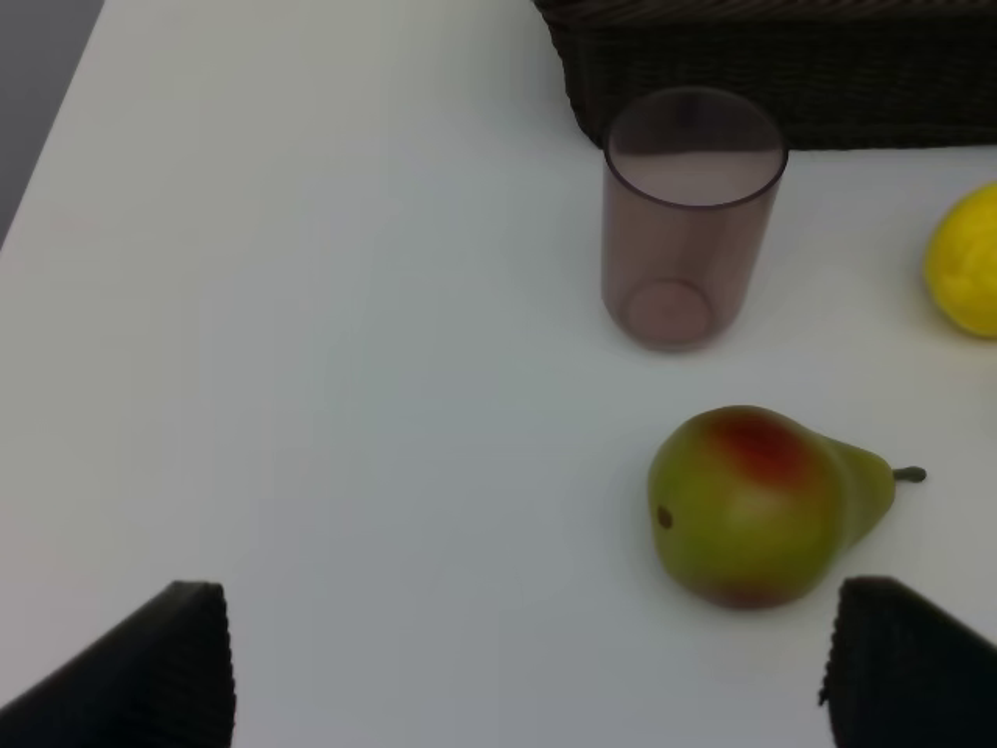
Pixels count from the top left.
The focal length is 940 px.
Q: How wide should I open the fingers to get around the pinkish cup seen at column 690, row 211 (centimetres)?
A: 5.6 cm
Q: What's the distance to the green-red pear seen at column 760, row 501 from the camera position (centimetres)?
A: 27.6 cm
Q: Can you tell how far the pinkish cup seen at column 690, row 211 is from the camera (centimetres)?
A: 29.7 cm
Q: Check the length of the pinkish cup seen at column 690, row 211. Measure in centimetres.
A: 9.6 cm
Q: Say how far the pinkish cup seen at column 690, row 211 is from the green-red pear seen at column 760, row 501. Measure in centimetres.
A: 9.2 cm
